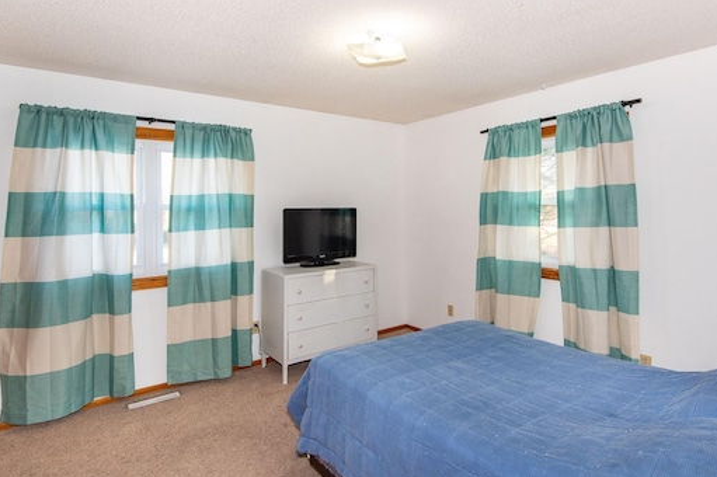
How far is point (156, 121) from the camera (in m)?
3.38
